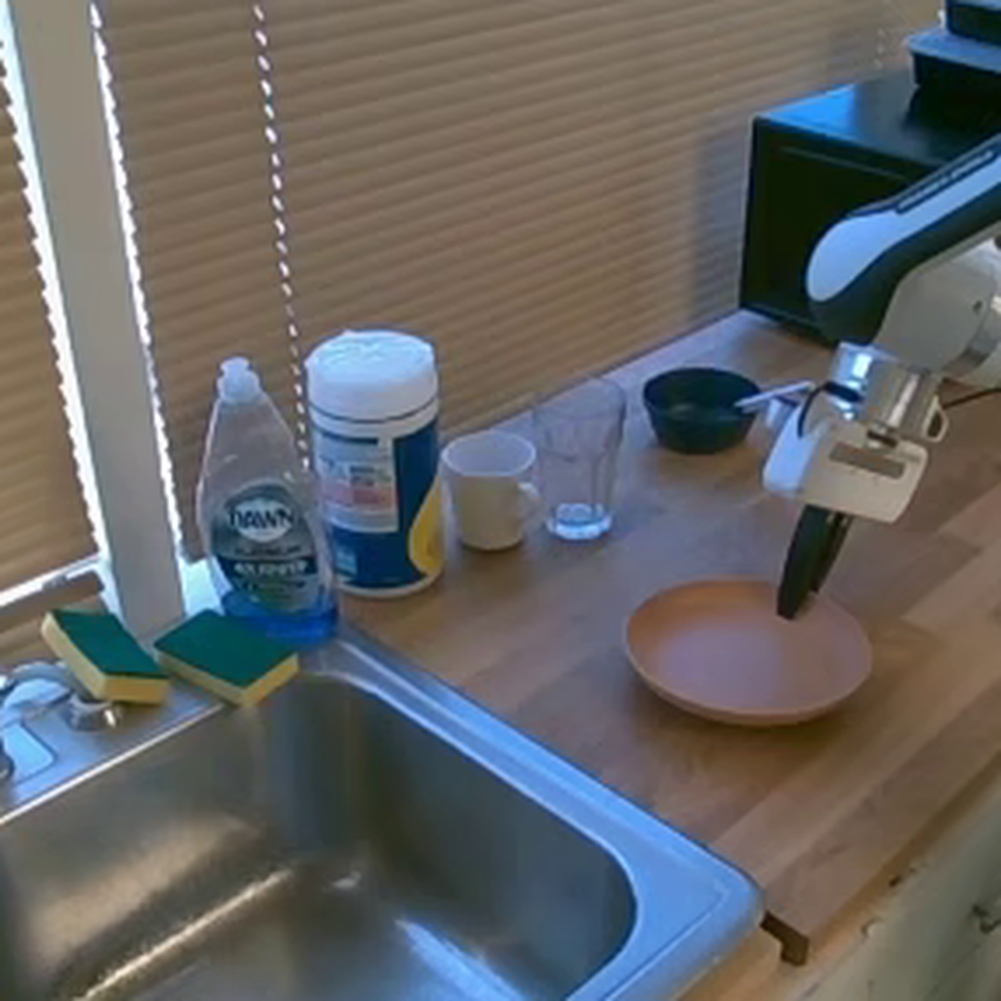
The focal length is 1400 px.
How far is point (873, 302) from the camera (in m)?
0.988
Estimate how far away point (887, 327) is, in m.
1.004
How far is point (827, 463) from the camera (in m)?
1.099
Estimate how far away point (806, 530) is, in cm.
115.4
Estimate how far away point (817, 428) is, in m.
1.076
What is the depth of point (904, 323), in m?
1.002
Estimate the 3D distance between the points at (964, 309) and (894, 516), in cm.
25.9
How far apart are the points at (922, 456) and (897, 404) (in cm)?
10.7
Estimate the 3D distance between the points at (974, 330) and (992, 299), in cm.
2.5
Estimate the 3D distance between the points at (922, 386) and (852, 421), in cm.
6.4
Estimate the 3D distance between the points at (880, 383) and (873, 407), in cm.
2.0
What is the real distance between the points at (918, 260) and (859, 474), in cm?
23.7
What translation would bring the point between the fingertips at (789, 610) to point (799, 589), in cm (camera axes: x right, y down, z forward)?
0.5, -1.9, -1.6
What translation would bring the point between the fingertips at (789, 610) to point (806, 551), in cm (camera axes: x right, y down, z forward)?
0.9, -5.1, -2.3
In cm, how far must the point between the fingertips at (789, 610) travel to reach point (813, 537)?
7.0
